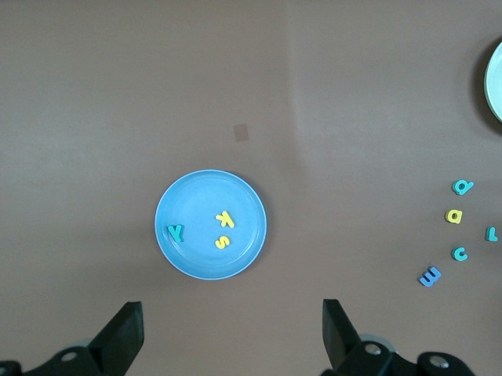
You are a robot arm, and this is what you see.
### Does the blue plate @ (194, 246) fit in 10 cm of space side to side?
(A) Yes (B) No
B

